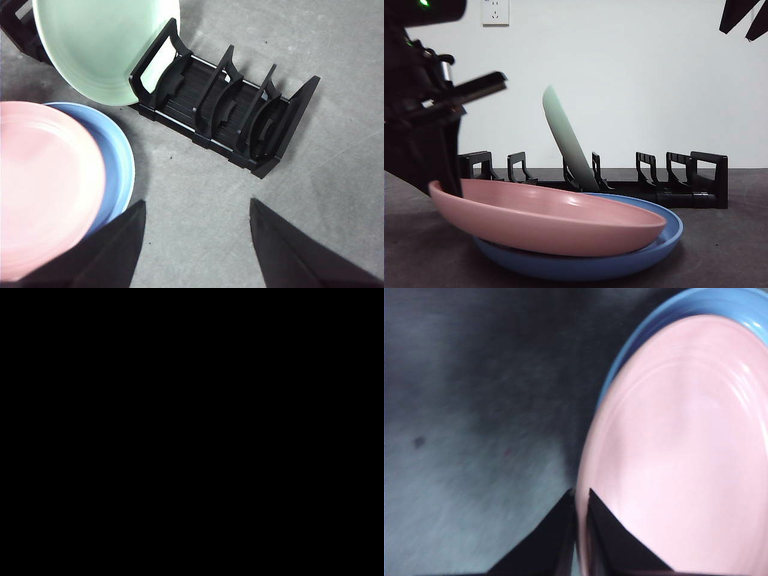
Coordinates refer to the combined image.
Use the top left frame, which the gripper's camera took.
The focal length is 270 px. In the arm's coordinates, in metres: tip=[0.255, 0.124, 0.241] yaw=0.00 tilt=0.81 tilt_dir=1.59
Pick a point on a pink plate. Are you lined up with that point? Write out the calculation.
Pink plate: pixel (43, 187)
Spot straight below the gripper: (199, 247)
Error right in the image ≈ -0.185 m
Error up in the image ≈ 0.064 m
Image right, in the arm's axes = (cos(yaw), sin(yaw)) = (cos(0.00), sin(0.00)) = (1.000, 0.000)
Image up, in the arm's axes = (-sin(yaw), cos(yaw)) = (0.000, 1.000)
Move = error right × image right + error up × image up = -0.185 × (1.000, 0.000) + 0.064 × (0.000, 1.000) = (-0.185, 0.064) m
Goal = tip + move = (0.255, 0.124) + (-0.185, 0.064) = (0.070, 0.188) m
Distance to move = √((-0.185)² + 0.064²) = 0.196 m
Lined up (within 0.02 m)? 0.196 ≥ 0.02, so no
